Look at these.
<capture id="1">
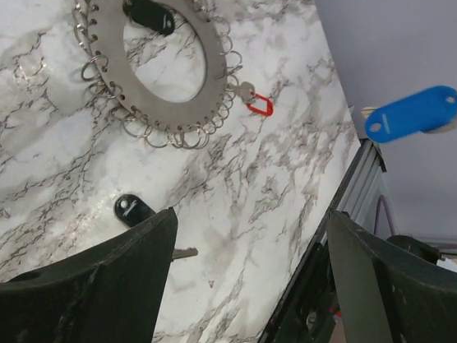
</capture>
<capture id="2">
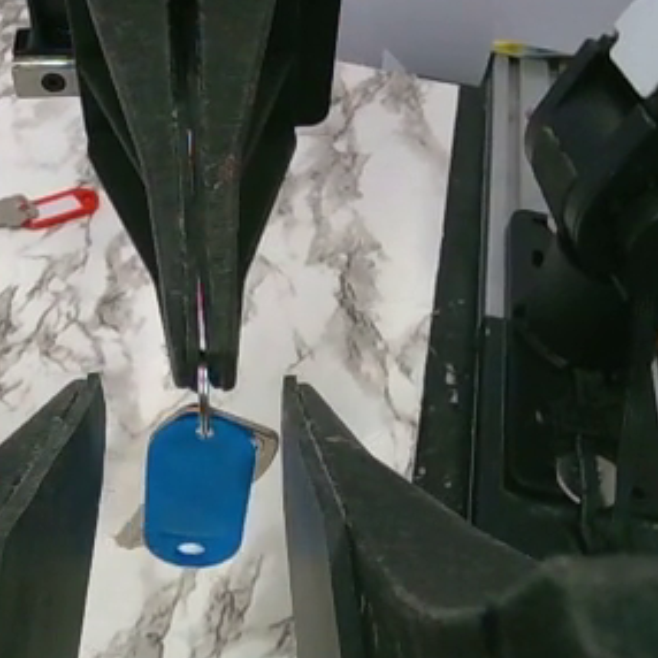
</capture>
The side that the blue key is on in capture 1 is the right.
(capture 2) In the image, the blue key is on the left.
